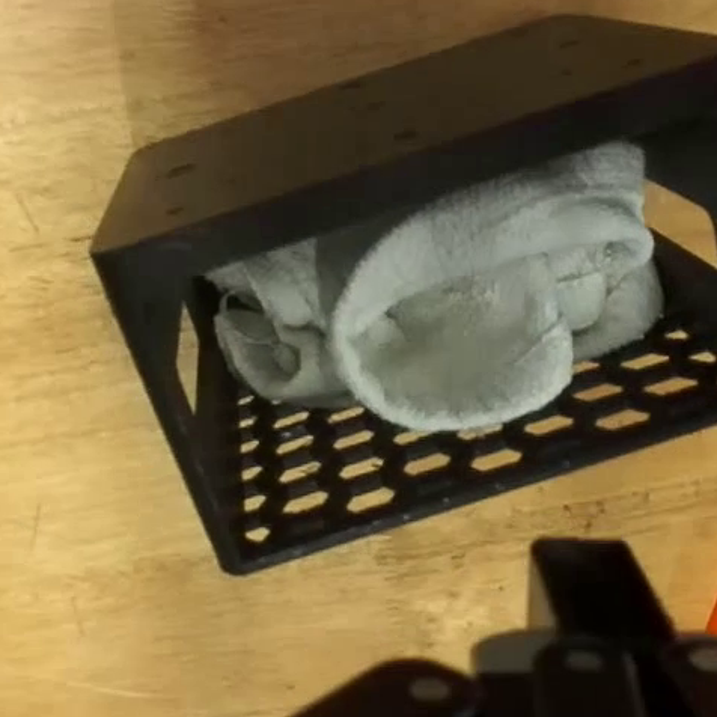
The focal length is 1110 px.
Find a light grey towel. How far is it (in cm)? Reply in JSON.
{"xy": [430, 315], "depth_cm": 25.8}
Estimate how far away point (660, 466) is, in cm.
40.2
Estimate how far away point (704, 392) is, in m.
0.250
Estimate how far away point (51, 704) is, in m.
0.409
